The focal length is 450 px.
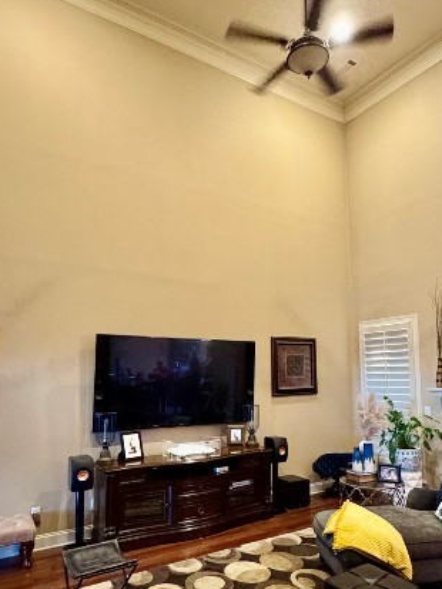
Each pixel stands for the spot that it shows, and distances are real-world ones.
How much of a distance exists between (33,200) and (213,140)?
2.50m

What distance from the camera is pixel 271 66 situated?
22.2 ft

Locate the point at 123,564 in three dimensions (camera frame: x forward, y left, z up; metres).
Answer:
(2.82, 0.63, -1.77)

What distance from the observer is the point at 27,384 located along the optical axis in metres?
4.60

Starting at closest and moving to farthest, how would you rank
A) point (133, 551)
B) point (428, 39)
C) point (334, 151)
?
1. point (133, 551)
2. point (428, 39)
3. point (334, 151)

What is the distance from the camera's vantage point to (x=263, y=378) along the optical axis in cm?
600

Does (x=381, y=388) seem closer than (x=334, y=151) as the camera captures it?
Yes

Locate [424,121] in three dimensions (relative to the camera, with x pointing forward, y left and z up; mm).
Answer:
(6272, -2865, 2369)

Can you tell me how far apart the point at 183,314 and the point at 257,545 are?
273 cm

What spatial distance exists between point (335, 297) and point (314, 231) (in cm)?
107

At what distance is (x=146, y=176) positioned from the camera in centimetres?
562

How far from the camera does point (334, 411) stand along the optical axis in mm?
6495

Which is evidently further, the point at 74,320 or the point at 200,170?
the point at 200,170

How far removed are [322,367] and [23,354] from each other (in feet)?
13.3

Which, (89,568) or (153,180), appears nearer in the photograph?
(89,568)

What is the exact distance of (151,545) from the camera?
4.36 meters

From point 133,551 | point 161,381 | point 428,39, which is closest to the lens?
point 133,551

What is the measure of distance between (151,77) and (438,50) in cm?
388

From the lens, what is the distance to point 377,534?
2.82 metres

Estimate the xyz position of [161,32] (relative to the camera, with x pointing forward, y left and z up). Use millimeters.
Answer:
(6093, 716, 3294)

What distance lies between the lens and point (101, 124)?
5.48m

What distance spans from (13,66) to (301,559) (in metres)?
5.76

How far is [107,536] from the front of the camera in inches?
167
